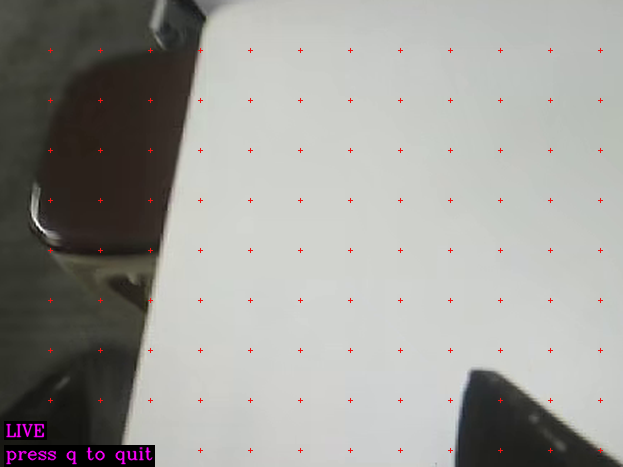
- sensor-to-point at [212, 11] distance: 0.569m
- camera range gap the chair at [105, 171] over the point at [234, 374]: 0.432m
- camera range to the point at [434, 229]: 0.419m
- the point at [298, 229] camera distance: 0.452m
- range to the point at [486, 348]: 0.381m
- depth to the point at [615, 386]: 0.353m
